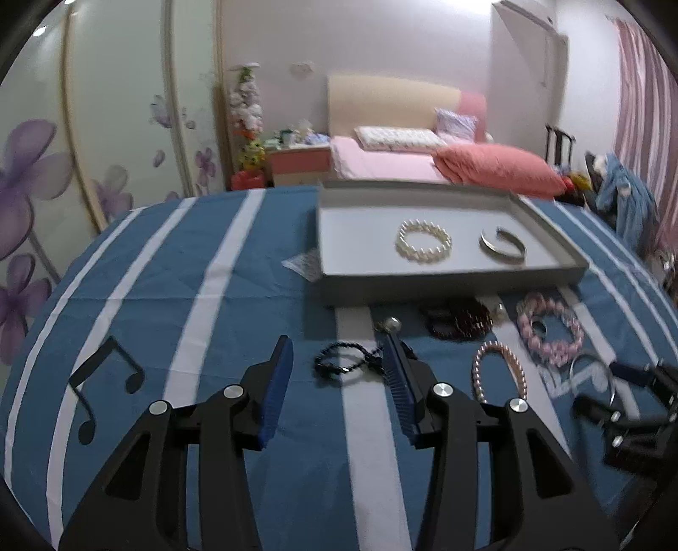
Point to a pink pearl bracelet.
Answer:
[500,373]

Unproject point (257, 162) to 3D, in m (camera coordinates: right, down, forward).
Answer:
(-0.637, -0.886, 1.855)

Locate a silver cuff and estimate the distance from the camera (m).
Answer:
(503,246), 0.284 m

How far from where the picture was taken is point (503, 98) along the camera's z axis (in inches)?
69.08

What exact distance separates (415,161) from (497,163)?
587 mm

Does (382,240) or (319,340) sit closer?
(319,340)

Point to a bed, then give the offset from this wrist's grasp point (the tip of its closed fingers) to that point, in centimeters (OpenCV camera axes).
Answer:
[424,165], offset (53.1, -70.8, 132.2)

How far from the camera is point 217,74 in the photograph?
1434mm

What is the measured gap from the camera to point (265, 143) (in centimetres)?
178.4

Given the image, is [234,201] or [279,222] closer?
[279,222]

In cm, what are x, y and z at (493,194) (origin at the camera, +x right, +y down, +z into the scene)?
(25.6, -13.3, 36.2)

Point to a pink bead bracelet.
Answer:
(551,329)

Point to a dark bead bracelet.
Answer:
(460, 322)

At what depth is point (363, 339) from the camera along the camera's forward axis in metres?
0.188

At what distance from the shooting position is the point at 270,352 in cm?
17.8

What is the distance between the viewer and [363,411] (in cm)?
14.5

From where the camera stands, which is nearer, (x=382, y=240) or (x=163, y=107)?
(x=382, y=240)

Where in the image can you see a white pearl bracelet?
[423,242]

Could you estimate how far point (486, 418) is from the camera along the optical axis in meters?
0.063

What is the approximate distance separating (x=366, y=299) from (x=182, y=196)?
1.474 metres

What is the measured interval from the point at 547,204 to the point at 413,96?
1881 mm

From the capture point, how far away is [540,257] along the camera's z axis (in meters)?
0.270

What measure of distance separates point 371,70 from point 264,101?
3.013ft
